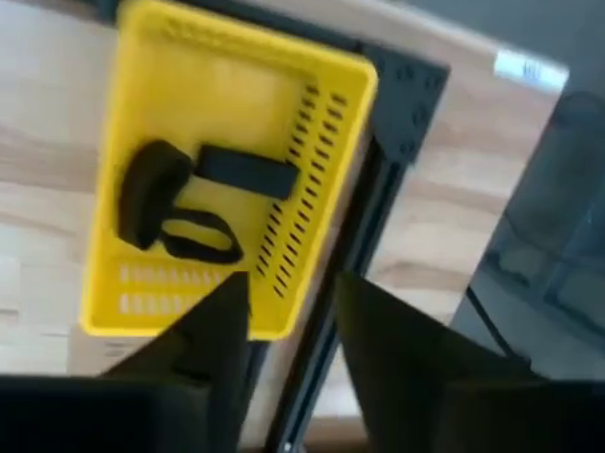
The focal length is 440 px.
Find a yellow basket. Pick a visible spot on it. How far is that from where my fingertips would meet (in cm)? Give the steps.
Where the fingertips would meet: pixel (294, 288), depth ≈ 10.9 cm
Yellow basket: pixel (227, 84), depth ≈ 23.5 cm
Forward = object depth − fingertip depth = 23.5 − 10.9 = 12.6 cm
Right of the fingertips ≈ -2.4 cm
Down from the fingertips ≈ -8.9 cm
Straight-line distance = √(forward² + right² + down²) = √(12.6² + (-2.4)² + (-8.9)²) = 15.6 cm
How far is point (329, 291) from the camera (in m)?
0.31
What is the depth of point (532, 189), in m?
1.53
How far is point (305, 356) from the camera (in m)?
0.33
